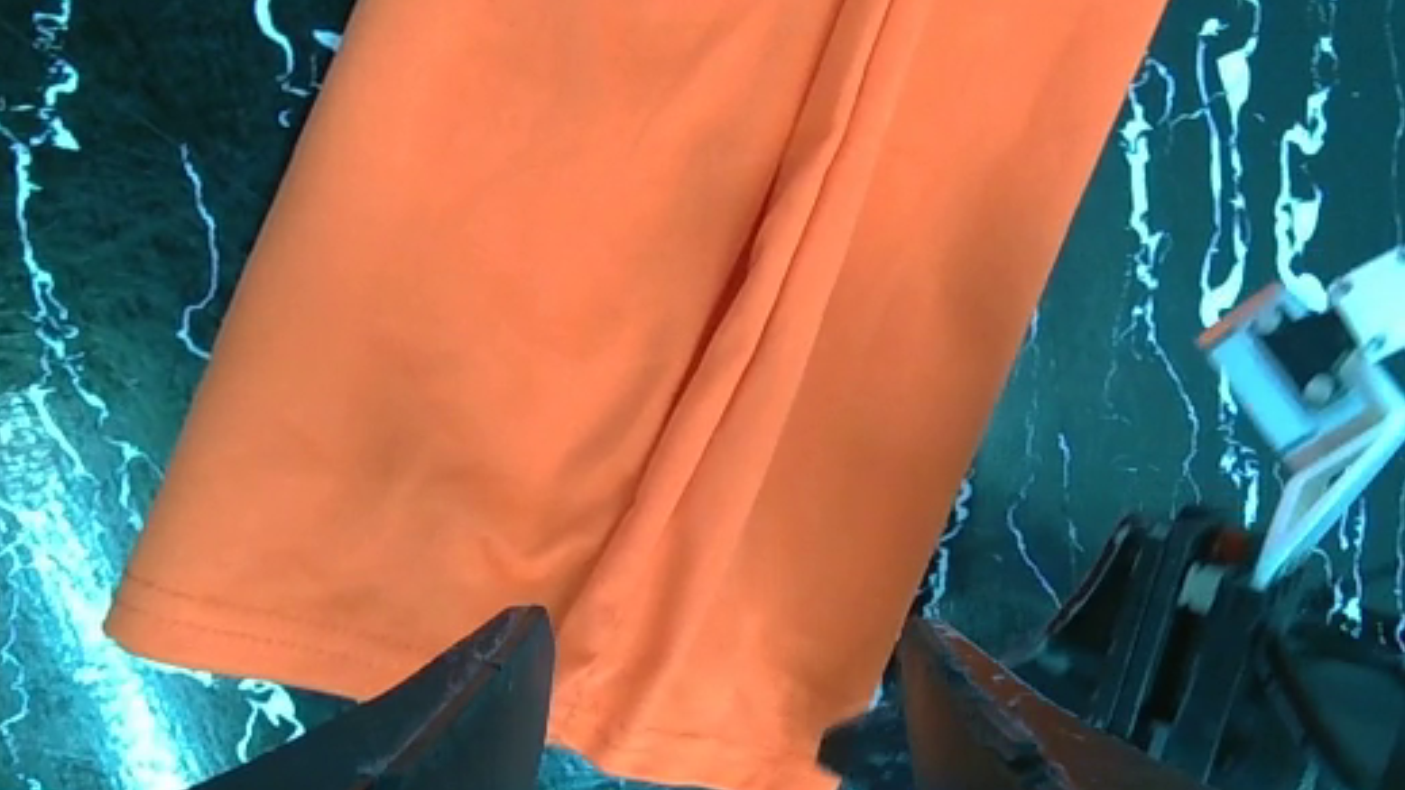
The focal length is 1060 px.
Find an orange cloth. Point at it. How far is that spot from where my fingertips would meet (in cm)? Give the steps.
Where the fingertips would meet: at (724, 636), depth ~ 14.9 cm
Orange cloth: at (694, 158), depth ~ 27.5 cm
Ahead = object depth - fingertip depth = 27.5 - 14.9 = 12.6 cm
Right of the fingertips ~ -0.9 cm
Down from the fingertips ~ -10.8 cm
Total distance = sqrt(ahead**2 + right**2 + down**2) = sqrt(12.6**2 + (-0.9)**2 + (-10.8)**2) = 16.6 cm
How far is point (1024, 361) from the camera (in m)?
0.343
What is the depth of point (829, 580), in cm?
32.2
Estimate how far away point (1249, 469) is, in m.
0.396
